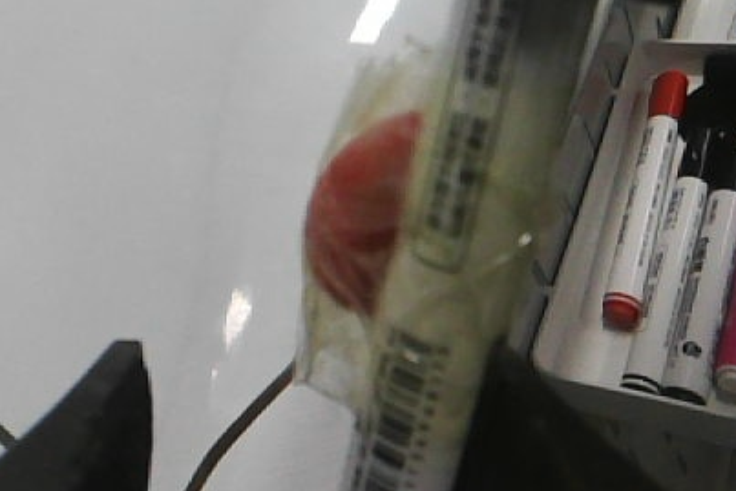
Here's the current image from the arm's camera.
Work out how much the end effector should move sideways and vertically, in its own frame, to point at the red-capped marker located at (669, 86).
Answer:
It's 18.6 centimetres to the right and 5.7 centimetres down in the gripper's frame.
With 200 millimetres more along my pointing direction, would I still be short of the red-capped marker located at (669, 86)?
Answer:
Yep
